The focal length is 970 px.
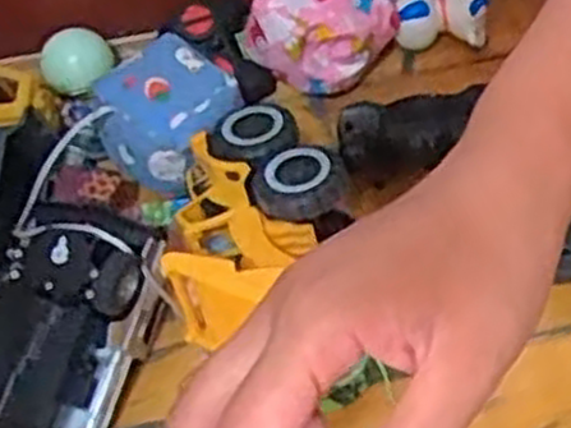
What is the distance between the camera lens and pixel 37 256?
21.74 inches

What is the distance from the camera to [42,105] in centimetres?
66.3

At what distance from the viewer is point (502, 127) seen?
0.971 feet

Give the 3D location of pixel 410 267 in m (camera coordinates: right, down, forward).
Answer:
(0.035, 0.015, 0.270)

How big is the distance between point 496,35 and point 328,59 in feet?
0.50

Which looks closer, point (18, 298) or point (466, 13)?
point (18, 298)

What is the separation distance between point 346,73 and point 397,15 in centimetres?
5.9

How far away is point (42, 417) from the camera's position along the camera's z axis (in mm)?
537

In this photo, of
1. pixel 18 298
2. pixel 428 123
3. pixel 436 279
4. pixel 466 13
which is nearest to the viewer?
pixel 436 279

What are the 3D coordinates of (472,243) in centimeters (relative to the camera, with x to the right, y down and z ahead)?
(5.3, 0.9, 27.4)

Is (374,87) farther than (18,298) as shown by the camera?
Yes

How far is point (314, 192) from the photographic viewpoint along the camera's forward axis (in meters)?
0.55

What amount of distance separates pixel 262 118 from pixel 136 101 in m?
0.09

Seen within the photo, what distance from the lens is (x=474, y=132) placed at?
1.012 feet

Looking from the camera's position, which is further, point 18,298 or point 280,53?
point 280,53

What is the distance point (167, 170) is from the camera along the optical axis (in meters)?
0.65

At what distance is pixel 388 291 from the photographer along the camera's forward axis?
0.27 m

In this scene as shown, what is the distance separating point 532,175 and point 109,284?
1.016ft

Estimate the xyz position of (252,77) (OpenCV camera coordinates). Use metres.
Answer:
(-0.023, -0.100, 0.710)

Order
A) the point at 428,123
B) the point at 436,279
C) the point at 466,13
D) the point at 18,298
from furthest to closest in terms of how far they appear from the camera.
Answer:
the point at 466,13
the point at 428,123
the point at 18,298
the point at 436,279

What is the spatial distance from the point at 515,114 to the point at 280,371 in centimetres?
10.7

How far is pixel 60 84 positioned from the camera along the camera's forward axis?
756 mm

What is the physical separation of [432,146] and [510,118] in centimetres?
31.5
